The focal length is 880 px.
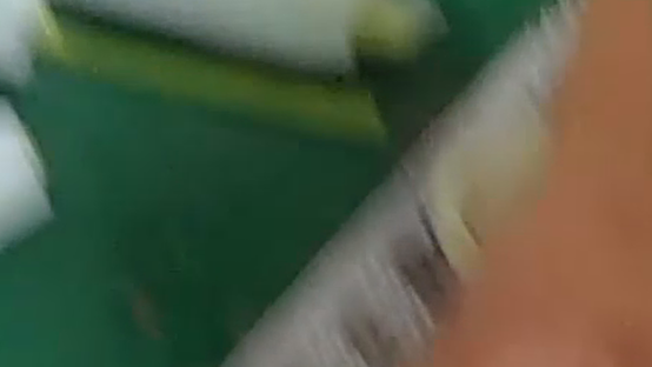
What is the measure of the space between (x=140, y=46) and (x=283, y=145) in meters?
0.101

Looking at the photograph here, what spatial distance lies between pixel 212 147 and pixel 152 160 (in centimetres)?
3.6

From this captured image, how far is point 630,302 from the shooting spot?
23.7 cm

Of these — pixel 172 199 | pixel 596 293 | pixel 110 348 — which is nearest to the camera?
pixel 596 293

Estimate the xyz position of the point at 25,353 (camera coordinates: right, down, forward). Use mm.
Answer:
(-155, 88, 441)

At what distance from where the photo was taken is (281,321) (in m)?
0.474

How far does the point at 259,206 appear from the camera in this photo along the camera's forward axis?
49.8cm

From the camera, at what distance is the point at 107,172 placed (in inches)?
19.44

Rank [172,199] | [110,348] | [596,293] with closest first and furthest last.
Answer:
1. [596,293]
2. [110,348]
3. [172,199]

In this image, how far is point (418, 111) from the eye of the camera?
518mm

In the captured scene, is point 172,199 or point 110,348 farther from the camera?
point 172,199

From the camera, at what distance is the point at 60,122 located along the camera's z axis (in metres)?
0.493

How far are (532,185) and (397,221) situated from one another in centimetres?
7.5

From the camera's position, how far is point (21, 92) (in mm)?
491

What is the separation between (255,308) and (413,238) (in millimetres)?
96

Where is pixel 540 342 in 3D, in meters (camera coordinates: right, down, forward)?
(0.055, 0.041, 0.236)

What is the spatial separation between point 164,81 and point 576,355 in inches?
12.99

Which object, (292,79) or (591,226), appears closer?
(591,226)

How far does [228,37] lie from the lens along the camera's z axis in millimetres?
505

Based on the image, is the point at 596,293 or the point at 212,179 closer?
the point at 596,293

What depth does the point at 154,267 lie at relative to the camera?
0.480 meters

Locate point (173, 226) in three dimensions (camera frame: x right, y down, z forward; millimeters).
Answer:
(-86, 24, 488)

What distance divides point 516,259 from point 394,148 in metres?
0.273
